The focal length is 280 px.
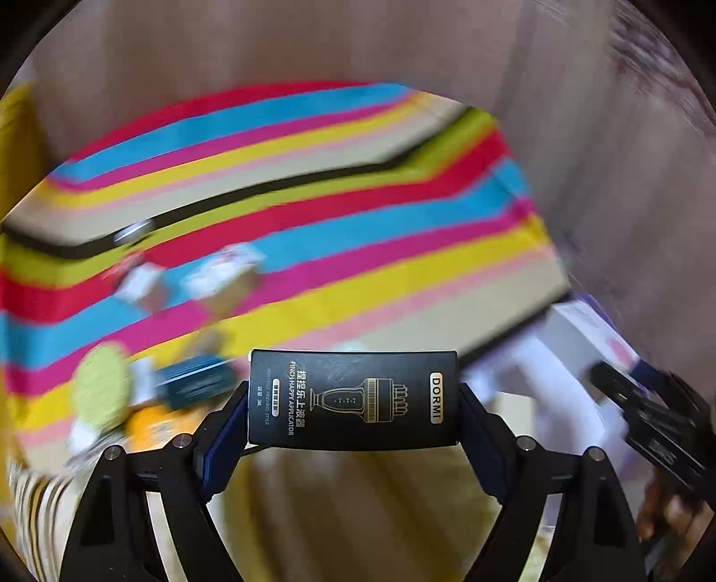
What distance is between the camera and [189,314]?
0.824 ft

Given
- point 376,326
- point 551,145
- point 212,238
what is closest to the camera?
point 376,326

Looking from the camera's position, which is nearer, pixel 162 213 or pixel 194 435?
pixel 194 435

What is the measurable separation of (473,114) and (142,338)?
59.9 cm

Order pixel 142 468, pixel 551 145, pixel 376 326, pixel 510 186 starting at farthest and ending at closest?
pixel 551 145 > pixel 510 186 > pixel 376 326 > pixel 142 468

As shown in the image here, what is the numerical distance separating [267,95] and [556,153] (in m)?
0.886

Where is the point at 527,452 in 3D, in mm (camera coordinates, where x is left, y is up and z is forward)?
(-52, -43, 62)

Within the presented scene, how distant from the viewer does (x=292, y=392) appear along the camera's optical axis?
0.098 metres

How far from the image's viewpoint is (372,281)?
11.62 inches

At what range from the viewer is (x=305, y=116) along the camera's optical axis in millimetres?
477

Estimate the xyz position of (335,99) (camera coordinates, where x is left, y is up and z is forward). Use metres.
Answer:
(0.039, 0.465, 0.485)

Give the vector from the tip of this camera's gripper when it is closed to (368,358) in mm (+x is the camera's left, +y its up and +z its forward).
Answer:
(-6, 16, -27)

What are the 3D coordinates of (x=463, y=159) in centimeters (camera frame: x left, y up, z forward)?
(-19.6, 26.5, 41.0)

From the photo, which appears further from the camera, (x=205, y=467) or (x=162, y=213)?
(x=162, y=213)

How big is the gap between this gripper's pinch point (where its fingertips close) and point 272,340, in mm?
136

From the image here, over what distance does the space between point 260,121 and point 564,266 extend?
1.082m

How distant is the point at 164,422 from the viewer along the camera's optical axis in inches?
6.32

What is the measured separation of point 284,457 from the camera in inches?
6.15

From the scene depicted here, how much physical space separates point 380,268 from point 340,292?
0.058m

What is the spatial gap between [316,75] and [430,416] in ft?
2.183

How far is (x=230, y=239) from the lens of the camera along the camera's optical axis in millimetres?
320

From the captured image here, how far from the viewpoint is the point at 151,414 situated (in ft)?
0.530

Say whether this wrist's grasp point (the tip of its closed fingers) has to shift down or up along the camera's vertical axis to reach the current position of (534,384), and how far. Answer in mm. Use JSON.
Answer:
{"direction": "down", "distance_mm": 54}

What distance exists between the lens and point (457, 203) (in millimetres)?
416

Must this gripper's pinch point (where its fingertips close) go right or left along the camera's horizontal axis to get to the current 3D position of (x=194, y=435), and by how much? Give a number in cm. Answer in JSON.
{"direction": "left", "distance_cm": 5.1}

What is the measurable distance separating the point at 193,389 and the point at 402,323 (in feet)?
0.643
